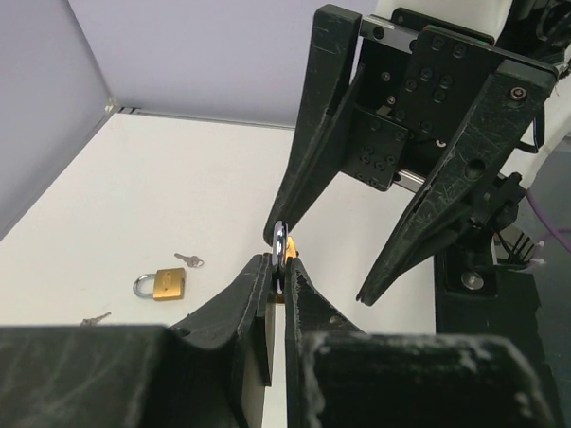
The distance of the shackle at <280, 244> from the spot at pixel <570, 246> is about 596 mm.
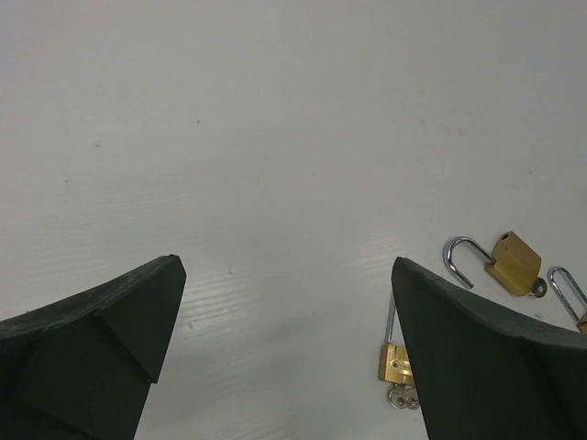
The distance of the spot at pixel <491, 153> from the key at <538, 288> is about 144 mm.
